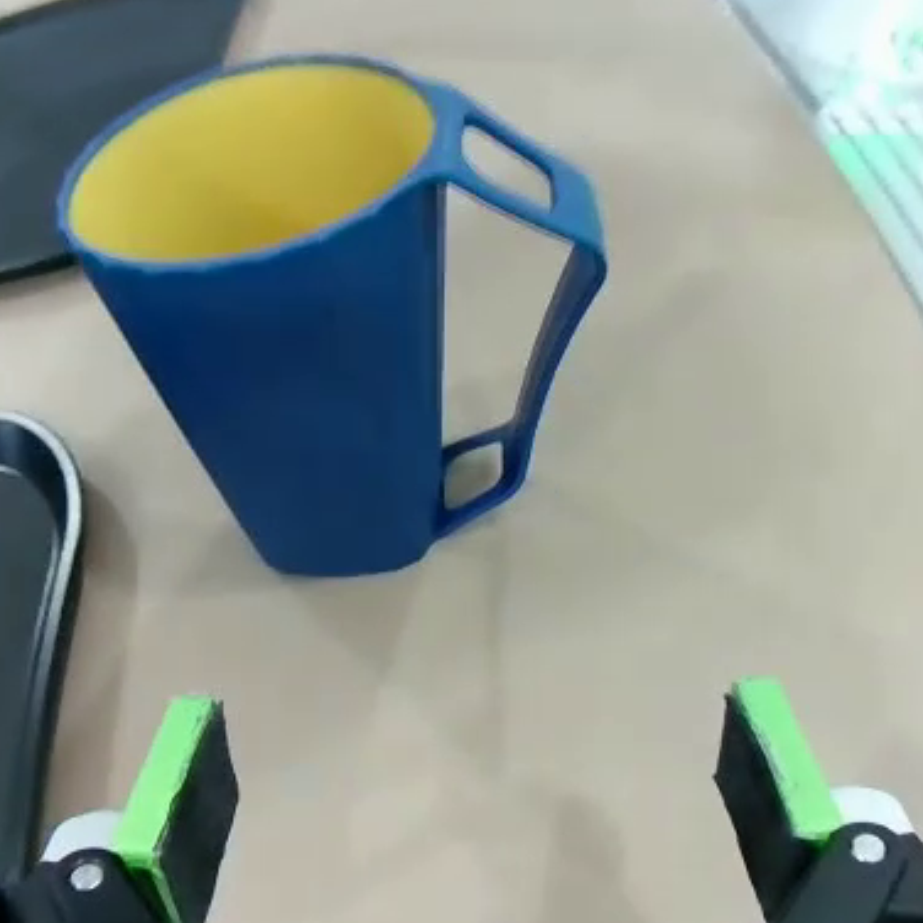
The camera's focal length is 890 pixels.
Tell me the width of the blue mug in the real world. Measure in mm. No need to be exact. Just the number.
96

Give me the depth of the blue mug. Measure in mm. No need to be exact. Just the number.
161

